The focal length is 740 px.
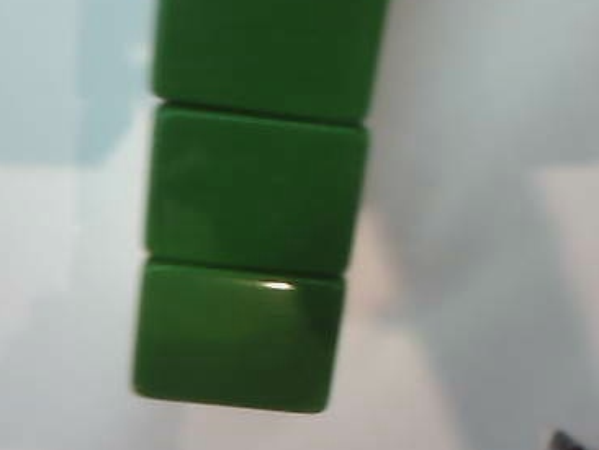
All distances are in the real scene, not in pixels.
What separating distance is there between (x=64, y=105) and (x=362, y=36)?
0.089 meters

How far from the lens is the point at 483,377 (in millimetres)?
215

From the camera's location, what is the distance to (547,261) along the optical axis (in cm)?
20.2

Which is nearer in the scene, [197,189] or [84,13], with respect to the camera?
[197,189]

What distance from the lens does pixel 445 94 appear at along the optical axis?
18.6cm

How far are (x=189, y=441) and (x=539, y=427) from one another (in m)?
0.102

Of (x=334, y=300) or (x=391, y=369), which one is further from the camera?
(x=391, y=369)

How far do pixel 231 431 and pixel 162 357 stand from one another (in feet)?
0.220

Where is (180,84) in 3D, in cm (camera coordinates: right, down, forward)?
(-2.3, -2.7, 14.3)

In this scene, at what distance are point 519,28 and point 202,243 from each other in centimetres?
9.5

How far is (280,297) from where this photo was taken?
159 mm

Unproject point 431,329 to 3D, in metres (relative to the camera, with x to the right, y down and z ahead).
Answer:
(0.037, 0.029, 0.210)

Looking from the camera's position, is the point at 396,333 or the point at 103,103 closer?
the point at 103,103

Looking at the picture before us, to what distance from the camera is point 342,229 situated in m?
0.152

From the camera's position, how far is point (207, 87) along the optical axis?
14.3 cm

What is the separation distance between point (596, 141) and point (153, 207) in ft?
0.375

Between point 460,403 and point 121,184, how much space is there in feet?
0.374

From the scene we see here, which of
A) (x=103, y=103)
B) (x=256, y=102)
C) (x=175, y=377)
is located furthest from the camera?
(x=103, y=103)

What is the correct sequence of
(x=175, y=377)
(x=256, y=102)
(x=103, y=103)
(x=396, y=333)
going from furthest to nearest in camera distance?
(x=396, y=333), (x=103, y=103), (x=175, y=377), (x=256, y=102)

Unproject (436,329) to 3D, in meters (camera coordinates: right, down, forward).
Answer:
(0.038, 0.029, 0.210)

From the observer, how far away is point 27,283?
0.208 metres

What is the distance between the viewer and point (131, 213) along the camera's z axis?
0.657 feet

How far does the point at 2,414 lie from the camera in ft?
0.733
